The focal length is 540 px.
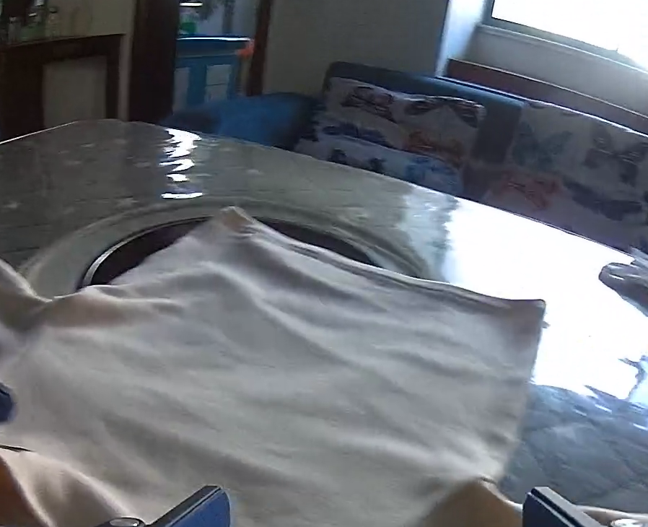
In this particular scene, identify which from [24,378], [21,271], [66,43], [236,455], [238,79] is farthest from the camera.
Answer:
[238,79]

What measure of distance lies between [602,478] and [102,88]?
3.101m

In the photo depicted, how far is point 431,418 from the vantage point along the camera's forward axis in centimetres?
26.0

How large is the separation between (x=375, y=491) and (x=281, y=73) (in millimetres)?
2306

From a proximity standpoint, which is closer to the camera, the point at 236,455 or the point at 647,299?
the point at 236,455

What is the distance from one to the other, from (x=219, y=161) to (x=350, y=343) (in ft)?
1.386

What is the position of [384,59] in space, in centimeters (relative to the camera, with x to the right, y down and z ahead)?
(23.1, -85.0, 209.8)

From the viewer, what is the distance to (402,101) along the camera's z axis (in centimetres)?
189.0

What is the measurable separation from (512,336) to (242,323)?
0.177 m

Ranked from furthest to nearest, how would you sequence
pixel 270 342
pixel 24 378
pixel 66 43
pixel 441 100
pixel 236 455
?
1. pixel 66 43
2. pixel 441 100
3. pixel 270 342
4. pixel 24 378
5. pixel 236 455

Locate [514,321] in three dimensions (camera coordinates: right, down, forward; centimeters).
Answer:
(13.2, 3.8, 35.6)

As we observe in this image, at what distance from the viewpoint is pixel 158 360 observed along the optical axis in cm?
28.7

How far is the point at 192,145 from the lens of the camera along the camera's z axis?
0.741 meters

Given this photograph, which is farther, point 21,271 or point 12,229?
point 12,229

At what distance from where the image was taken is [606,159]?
5.324ft

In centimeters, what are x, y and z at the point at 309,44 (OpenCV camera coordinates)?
(-7.6, -96.0, 220.5)

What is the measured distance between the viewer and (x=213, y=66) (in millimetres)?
3552

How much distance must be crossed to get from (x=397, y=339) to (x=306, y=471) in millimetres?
130

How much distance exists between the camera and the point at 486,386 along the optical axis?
11.34 inches

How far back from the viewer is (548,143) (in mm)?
1710

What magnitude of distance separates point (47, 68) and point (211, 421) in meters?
3.230

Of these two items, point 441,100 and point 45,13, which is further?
point 45,13

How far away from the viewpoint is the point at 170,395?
0.852 ft
